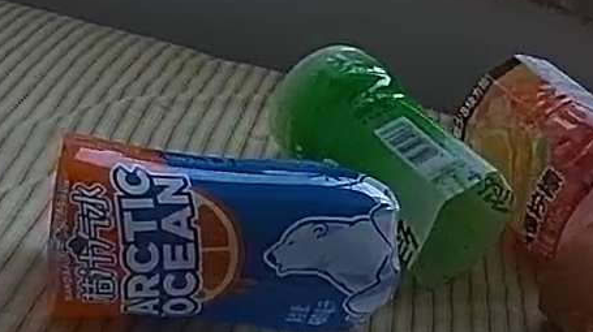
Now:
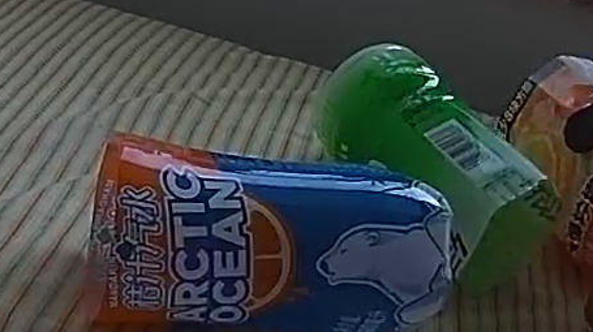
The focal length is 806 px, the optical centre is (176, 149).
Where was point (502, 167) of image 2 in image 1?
[451, 161]
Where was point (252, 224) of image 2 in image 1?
[199, 218]
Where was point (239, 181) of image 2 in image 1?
[187, 177]
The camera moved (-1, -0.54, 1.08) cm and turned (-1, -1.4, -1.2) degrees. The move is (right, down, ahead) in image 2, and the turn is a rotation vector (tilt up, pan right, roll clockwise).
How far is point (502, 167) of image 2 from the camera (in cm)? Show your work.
In image 1: (451, 161)
Lens distortion: too large to triangulate
Depth ~ 30.5 cm
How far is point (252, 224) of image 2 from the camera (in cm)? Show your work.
In image 1: (199, 218)
Lens distortion: small
Without the rotation = (199, 218) rotated by (1, 1.4, 1.2) degrees = (217, 205)
Shift in x = 217 - 252 = -35 px
Pixels from centre = 217 - 176 = 41 px
Depth = (focal length * move right - pixels from centre * move ahead) / shift = (806 * (-1) - 41 * 1.08) / (-35) = (-806 - 44.28) / (-35) = -850.28 / (-35) = 24.3 cm
